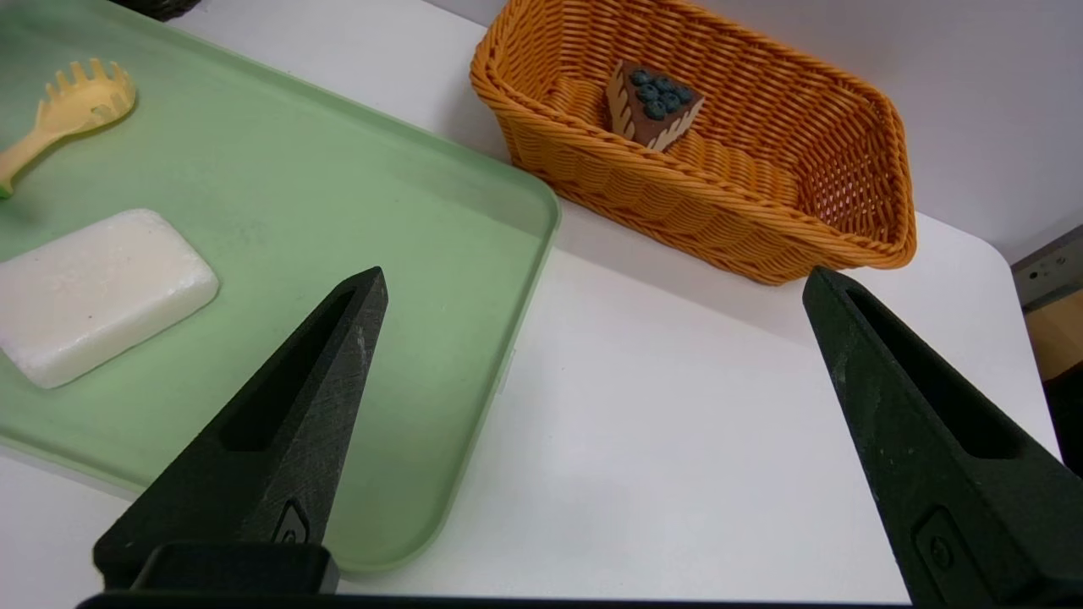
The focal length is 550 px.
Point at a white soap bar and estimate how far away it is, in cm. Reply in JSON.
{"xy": [96, 290], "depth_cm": 25.3}
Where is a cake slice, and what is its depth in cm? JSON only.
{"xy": [656, 104], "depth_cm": 38.0}
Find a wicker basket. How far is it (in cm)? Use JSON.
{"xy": [686, 195], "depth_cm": 32.2}
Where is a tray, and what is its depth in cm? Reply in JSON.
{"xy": [310, 191], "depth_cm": 34.5}
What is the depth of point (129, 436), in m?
0.251
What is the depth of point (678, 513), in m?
0.298
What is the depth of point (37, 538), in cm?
22.6
